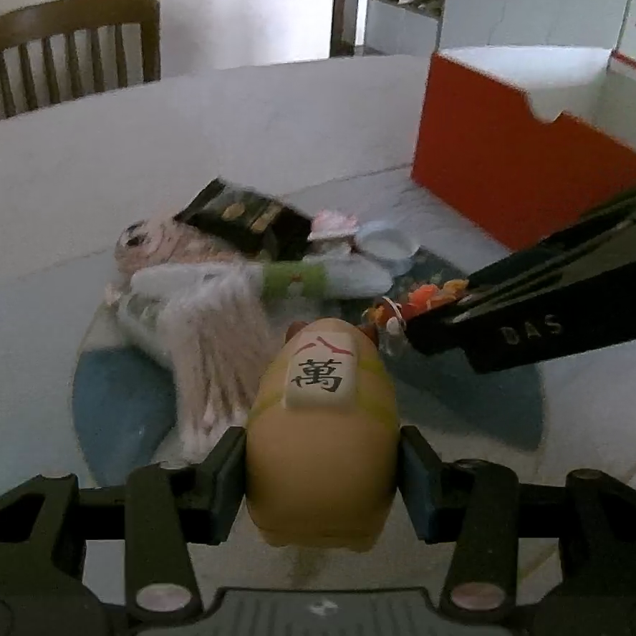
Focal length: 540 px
The width of the tan hamster figurine at (325, 417) is 39 mm.
The tan hamster figurine at (325, 417) lies at roughly 132 mm from the camera.
